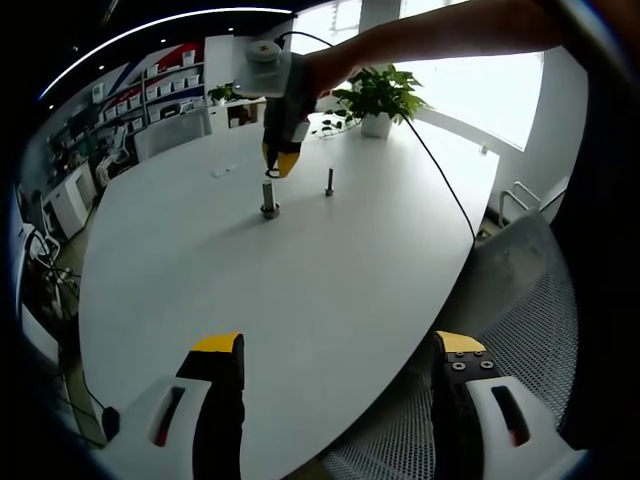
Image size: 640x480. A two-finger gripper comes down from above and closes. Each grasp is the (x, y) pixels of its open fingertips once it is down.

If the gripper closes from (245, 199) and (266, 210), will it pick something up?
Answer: No

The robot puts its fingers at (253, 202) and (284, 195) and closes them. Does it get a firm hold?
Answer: Yes

